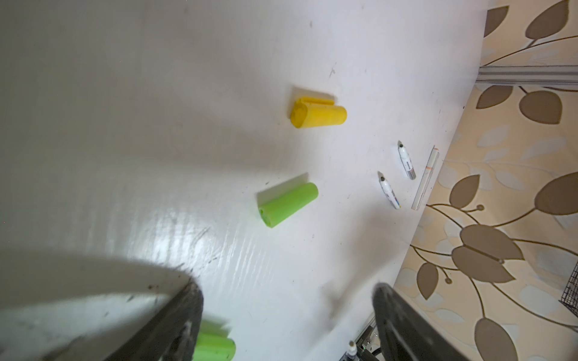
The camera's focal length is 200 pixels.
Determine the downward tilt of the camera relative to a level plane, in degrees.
39
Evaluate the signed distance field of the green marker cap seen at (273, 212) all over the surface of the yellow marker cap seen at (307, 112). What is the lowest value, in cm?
3.4
